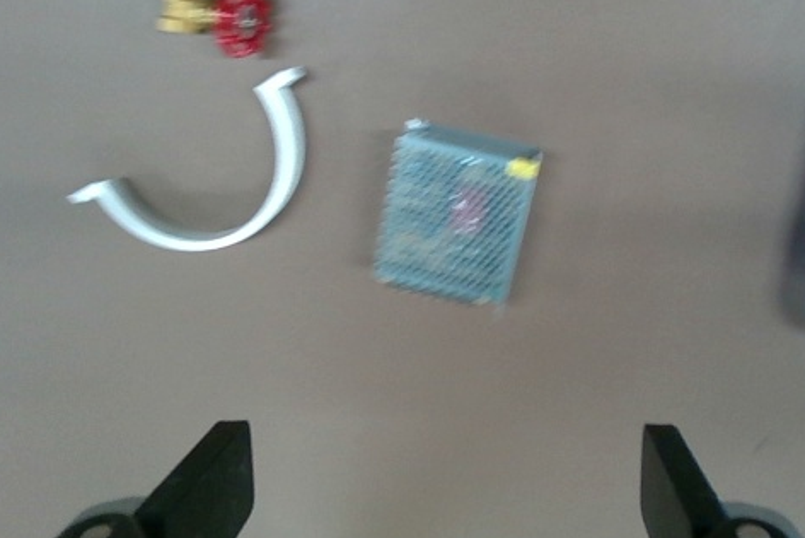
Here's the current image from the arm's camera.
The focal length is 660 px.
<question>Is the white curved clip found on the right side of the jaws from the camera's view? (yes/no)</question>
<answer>No.</answer>
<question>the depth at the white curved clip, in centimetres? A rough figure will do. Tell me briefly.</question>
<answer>Depth: 50 centimetres.</answer>
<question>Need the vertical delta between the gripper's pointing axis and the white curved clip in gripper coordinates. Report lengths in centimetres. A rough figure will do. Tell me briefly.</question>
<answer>Approximately 4 centimetres up.</answer>
